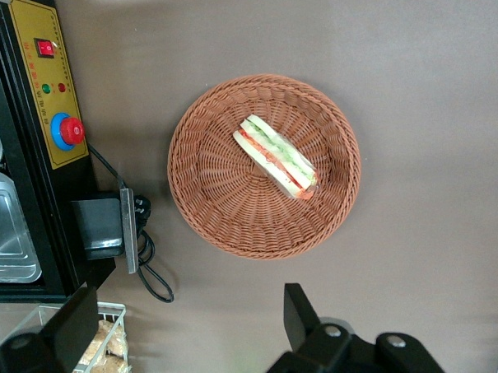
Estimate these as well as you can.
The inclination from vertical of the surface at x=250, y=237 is 38 degrees.
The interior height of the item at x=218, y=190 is 46 mm.
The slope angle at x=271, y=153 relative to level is 41 degrees.
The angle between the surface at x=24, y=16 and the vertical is 4 degrees.
